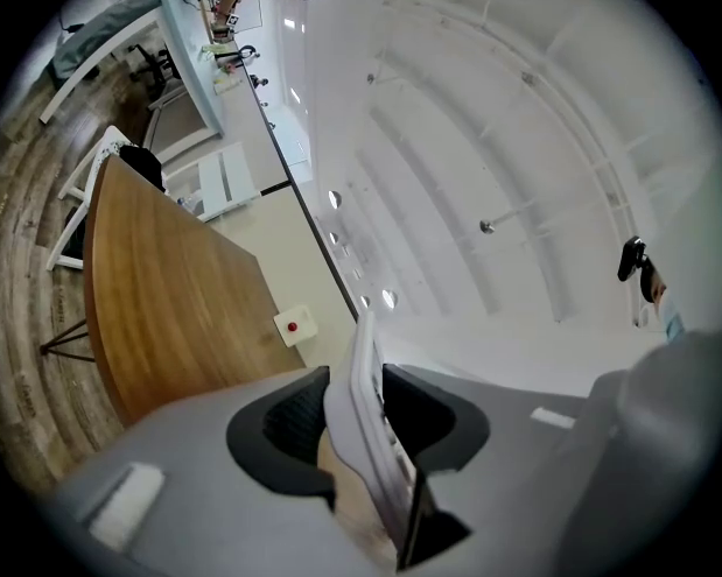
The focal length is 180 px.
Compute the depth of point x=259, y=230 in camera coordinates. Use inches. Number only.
26.0

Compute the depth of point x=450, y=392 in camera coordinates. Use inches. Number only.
2.7

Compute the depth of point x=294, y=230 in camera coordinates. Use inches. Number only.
27.1

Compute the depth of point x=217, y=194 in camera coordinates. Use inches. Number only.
21.7

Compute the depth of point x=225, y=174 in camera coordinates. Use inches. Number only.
22.2

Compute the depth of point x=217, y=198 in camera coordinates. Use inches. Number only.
21.6

